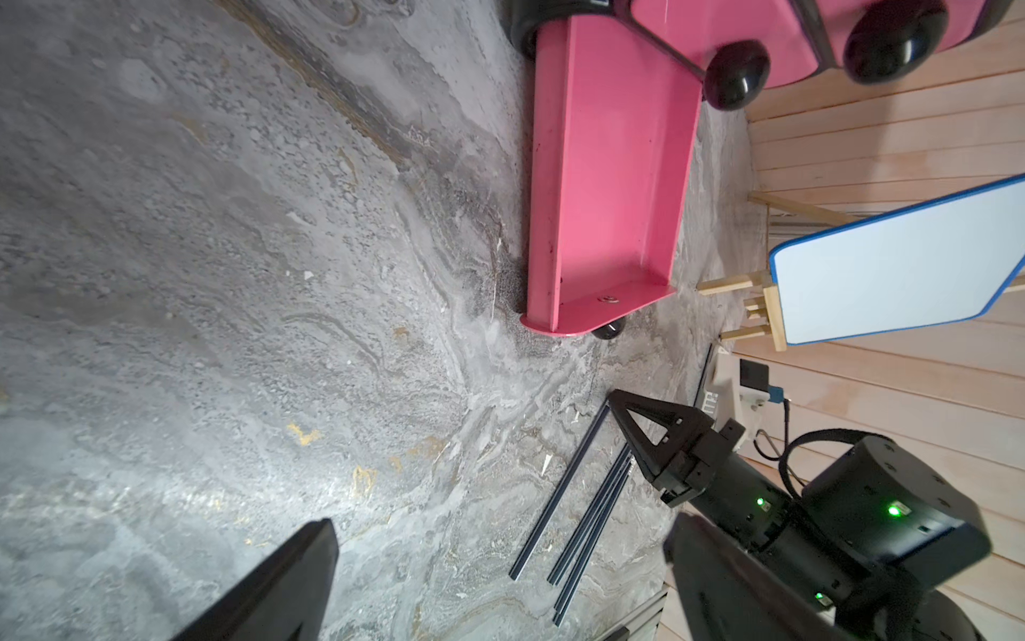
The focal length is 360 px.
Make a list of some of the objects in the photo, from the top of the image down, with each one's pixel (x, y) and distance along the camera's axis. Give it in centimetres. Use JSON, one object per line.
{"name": "wooden easel", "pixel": [767, 306], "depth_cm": 45.7}
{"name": "black metal rod", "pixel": [585, 525], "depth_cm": 37.2}
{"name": "black metal rod", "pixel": [567, 593], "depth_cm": 37.5}

